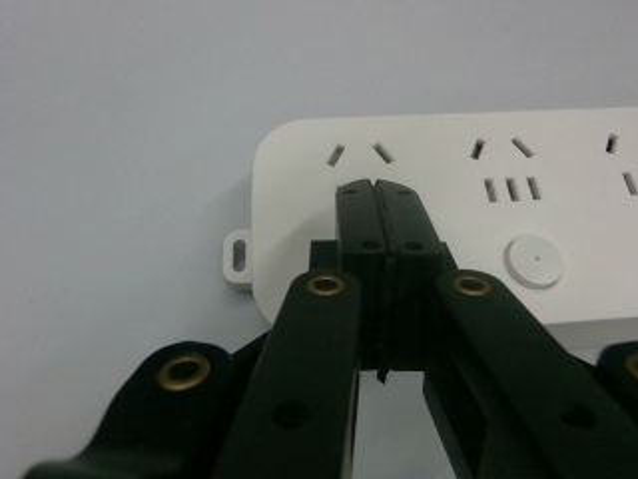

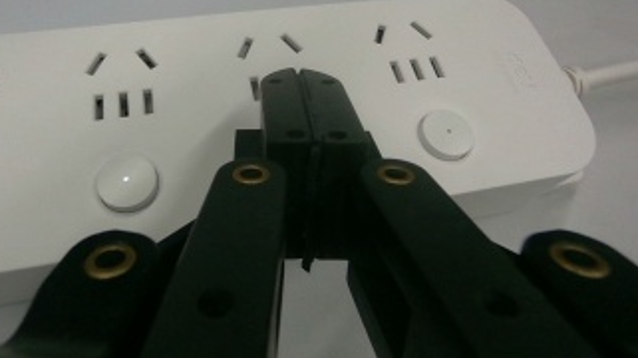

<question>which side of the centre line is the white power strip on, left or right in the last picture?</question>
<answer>left</answer>
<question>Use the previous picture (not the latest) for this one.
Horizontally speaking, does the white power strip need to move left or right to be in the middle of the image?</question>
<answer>left</answer>
